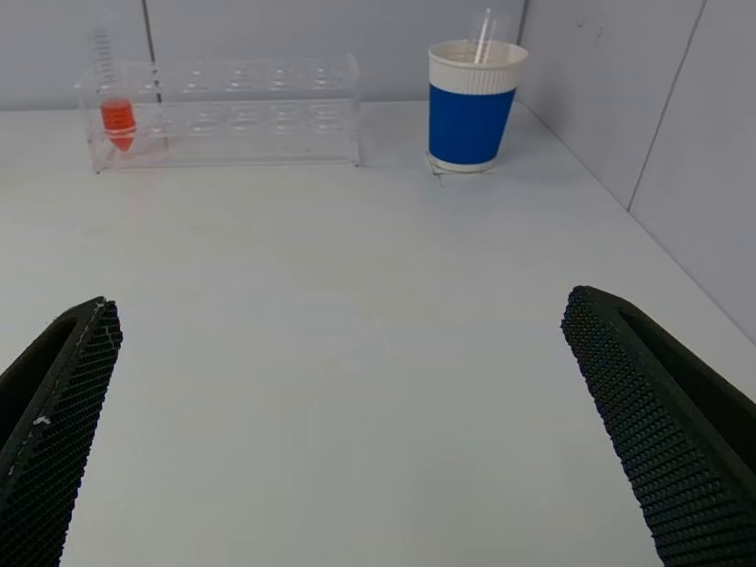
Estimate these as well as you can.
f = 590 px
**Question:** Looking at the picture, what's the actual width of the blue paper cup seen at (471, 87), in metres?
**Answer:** 0.063 metres

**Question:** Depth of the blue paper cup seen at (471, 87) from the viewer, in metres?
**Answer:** I'd say 0.452 metres.

